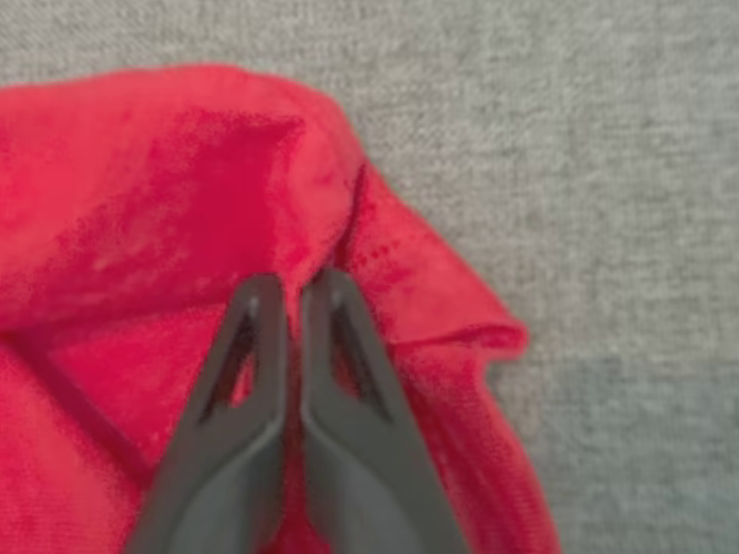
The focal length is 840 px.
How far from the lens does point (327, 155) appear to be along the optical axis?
98mm

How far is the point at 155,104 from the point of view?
0.10m

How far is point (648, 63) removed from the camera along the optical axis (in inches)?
3.99

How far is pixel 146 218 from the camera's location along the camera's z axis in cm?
9.8

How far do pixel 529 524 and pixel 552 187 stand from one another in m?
0.04

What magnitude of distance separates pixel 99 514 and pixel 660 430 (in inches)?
2.46

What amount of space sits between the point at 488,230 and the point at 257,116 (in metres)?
0.03

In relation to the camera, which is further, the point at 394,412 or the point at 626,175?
the point at 626,175

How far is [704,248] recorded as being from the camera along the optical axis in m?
0.10

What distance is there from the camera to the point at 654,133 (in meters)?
0.10

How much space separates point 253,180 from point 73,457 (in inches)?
1.53

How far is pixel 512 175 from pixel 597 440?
31 mm

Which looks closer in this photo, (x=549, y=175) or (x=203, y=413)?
(x=203, y=413)

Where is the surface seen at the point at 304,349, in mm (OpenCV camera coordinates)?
(-7, 7, 86)

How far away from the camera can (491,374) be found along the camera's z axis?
99 mm

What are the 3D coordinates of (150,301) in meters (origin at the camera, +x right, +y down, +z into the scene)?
(-0.027, 0.003, 0.101)

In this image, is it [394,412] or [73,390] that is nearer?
[394,412]

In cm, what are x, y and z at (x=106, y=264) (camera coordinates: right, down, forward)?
(-3.2, -0.1, 9.8)

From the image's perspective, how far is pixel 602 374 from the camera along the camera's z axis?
97 millimetres

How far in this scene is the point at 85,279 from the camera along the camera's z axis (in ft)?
0.32

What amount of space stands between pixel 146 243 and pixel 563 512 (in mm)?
56
